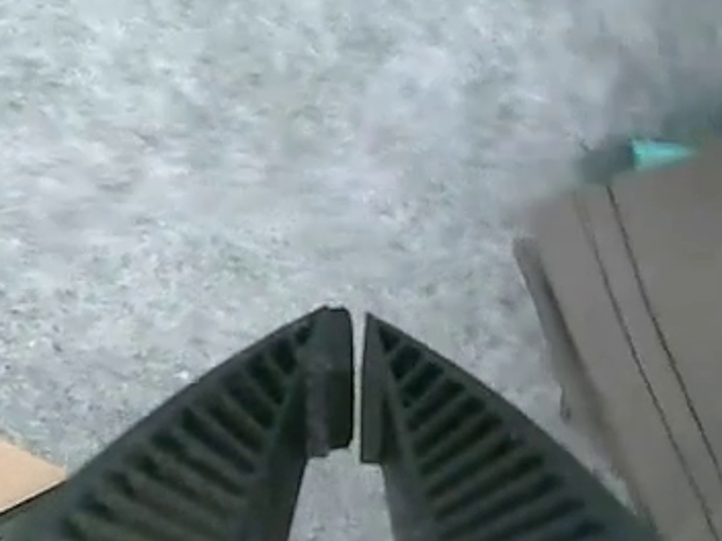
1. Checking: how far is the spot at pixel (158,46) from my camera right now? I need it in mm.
The depth is 216mm.
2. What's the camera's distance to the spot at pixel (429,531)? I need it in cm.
The camera is 9.4cm from the spot at pixel (429,531).
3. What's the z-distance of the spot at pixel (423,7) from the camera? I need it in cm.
21.0cm from the camera.
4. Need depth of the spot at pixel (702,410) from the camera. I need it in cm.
Looks like 20.8cm.
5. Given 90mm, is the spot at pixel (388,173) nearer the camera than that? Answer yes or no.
No
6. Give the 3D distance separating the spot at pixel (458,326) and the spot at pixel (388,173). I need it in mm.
Estimated: 47mm.
